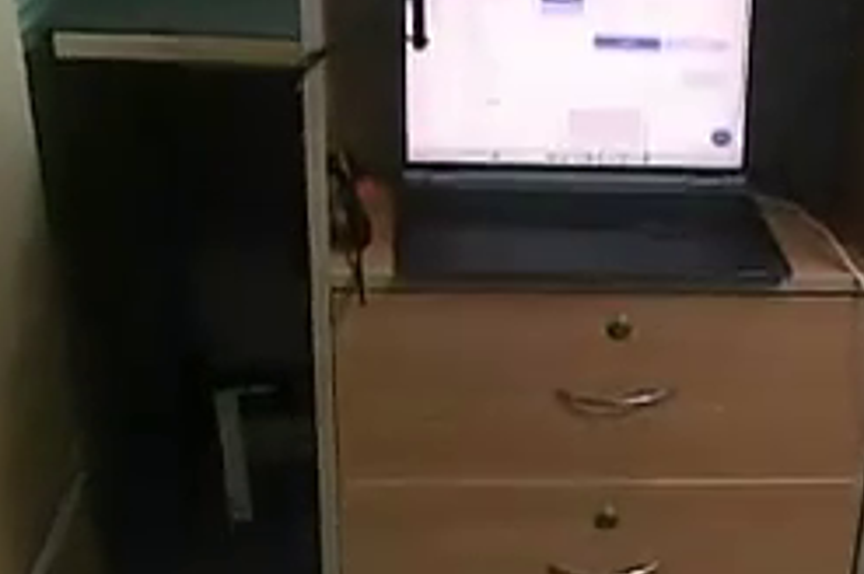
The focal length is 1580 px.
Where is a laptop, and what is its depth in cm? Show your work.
Position in the image: (575, 85)
Opposite edges: (406, 105), (745, 113)
Apparent size = sqrt((745 - 406)**2 + (113 - 105)**2) = 339 px
Actual size ~ 39.8 cm
Distance = focal length * actual size / apparent size = 1580 * 39.8 / 339 = 185.5 cm
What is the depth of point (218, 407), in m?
2.529
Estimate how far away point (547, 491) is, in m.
1.844
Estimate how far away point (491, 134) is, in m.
1.853
